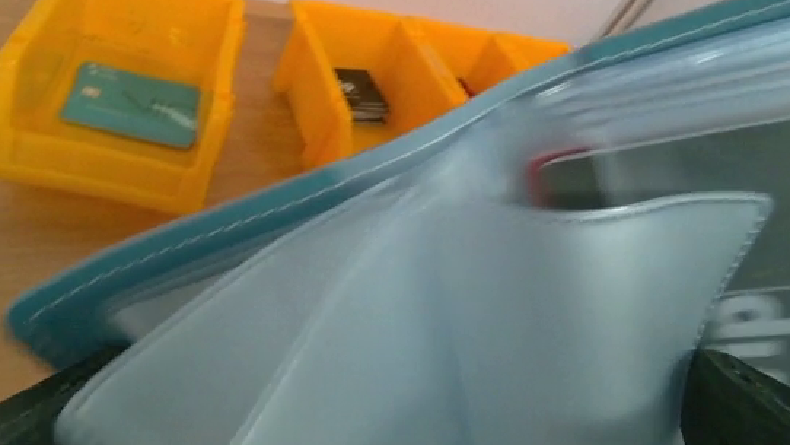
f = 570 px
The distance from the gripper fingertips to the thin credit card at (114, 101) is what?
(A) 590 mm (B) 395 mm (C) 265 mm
B
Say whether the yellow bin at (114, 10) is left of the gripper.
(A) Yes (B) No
A
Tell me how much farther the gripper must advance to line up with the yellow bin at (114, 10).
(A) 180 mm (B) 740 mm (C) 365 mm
C
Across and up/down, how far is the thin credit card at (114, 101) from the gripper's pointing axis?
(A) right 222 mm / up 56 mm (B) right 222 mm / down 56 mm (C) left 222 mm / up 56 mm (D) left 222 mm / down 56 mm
D
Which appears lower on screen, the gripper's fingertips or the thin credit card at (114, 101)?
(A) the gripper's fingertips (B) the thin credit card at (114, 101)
A
